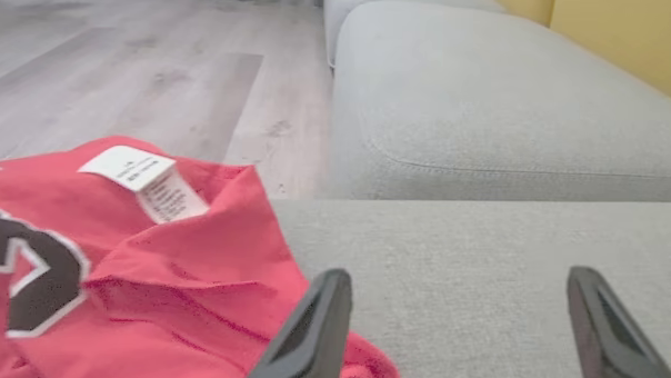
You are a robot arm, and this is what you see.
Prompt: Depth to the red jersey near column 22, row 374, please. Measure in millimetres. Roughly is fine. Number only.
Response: 201

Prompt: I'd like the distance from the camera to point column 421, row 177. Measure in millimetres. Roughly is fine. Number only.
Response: 567

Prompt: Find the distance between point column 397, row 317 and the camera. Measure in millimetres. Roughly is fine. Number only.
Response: 259

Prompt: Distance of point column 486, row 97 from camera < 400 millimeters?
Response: no

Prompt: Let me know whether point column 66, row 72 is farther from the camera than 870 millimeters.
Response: yes

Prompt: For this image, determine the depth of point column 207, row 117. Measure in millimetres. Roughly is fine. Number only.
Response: 1648

